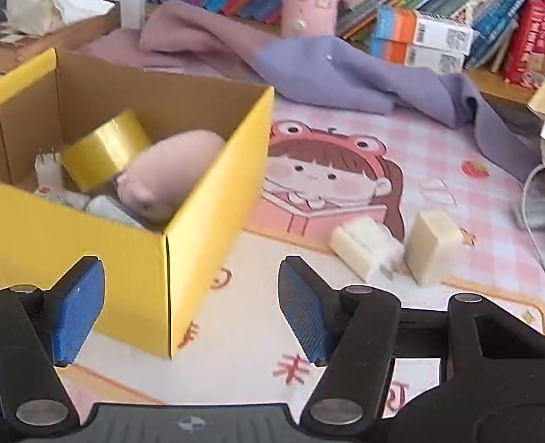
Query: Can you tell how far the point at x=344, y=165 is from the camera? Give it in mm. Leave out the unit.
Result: 562
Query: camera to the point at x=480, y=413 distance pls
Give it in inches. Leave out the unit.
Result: 2.4
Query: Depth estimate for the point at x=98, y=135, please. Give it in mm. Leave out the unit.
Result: 407
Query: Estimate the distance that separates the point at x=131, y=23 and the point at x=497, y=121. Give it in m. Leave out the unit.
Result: 0.611
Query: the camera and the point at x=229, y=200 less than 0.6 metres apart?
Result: Yes
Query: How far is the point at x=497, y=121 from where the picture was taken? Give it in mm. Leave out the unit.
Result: 633
